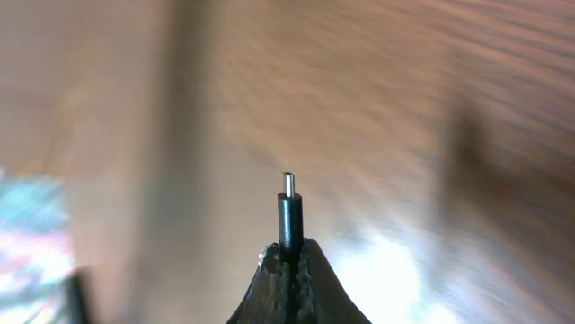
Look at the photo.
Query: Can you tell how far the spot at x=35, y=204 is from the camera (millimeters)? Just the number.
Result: 748
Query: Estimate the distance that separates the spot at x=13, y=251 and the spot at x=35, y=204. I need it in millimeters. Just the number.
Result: 150
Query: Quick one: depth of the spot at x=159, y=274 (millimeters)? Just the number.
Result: 304
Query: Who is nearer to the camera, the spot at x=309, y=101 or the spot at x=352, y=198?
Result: spot at x=352, y=198
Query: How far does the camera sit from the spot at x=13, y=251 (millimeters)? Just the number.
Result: 769
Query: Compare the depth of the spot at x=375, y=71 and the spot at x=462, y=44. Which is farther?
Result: spot at x=375, y=71
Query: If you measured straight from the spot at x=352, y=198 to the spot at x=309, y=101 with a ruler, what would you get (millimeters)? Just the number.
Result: 68
